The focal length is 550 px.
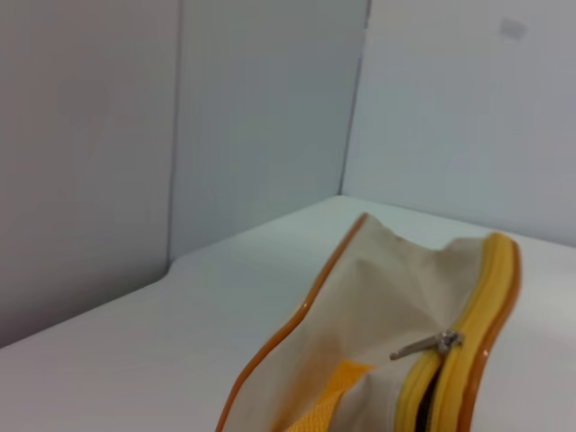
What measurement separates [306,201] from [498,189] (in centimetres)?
26.1

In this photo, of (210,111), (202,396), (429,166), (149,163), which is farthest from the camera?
(429,166)

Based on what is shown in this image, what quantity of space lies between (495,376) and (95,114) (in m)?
0.345

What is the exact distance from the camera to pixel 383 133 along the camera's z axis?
2.682 ft

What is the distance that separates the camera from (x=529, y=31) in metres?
0.699

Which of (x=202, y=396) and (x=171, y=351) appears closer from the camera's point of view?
(x=202, y=396)

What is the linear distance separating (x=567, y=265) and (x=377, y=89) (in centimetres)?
35.4

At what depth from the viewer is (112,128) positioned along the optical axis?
1.393ft

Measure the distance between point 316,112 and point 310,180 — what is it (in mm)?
95

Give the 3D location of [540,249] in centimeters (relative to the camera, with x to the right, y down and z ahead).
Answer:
(32.1, 3.9, 68.7)

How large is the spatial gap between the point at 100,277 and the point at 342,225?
0.341 metres

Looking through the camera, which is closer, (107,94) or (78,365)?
(78,365)

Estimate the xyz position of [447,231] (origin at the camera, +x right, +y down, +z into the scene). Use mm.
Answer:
(218, 18, 723)

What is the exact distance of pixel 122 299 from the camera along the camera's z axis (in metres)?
0.446

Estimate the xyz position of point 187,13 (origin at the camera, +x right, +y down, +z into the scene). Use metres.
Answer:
(-0.080, -0.174, 0.469)

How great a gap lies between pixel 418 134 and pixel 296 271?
1.174 feet

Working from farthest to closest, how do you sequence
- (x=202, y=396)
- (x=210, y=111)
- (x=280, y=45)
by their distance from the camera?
(x=280, y=45), (x=210, y=111), (x=202, y=396)

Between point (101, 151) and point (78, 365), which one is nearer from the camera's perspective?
point (78, 365)

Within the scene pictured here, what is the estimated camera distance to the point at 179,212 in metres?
0.523

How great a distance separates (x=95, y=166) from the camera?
0.419 m

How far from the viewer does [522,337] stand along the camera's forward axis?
455 mm

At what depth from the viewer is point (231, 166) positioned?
581 millimetres

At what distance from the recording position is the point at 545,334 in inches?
18.27
